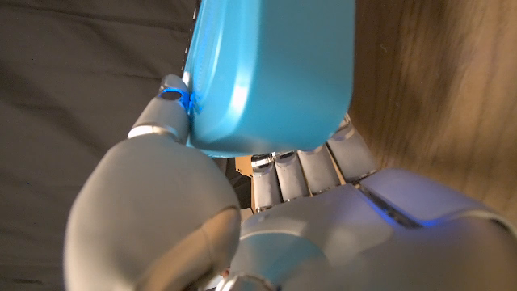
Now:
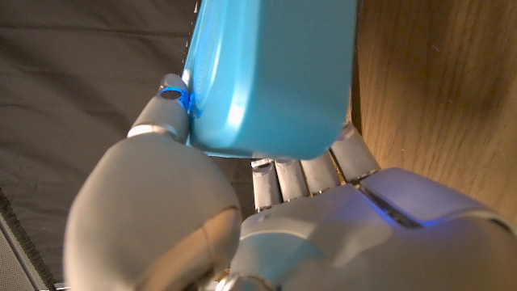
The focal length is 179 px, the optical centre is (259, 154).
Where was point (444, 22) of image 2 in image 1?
[390, 21]
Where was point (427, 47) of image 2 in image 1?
[376, 47]
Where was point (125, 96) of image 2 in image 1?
[69, 90]
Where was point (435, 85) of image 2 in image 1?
[383, 87]
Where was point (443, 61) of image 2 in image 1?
[389, 62]
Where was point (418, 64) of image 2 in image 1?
[368, 64]
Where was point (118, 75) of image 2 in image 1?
[58, 65]
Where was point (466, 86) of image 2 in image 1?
[410, 88]
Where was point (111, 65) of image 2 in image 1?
[48, 53]
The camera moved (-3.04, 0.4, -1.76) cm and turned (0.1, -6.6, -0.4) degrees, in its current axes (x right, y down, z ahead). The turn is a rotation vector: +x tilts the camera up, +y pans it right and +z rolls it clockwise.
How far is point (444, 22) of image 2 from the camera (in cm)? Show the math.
Match in image 1: (390, 21)
Lens distortion: small, but non-square pixels can throw off triangulation
Estimated depth ≈ 13.8 cm
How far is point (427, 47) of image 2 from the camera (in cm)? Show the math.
Match in image 1: (376, 47)
Lens distortion: small, but non-square pixels can throw off triangulation
Estimated depth ≈ 15.1 cm
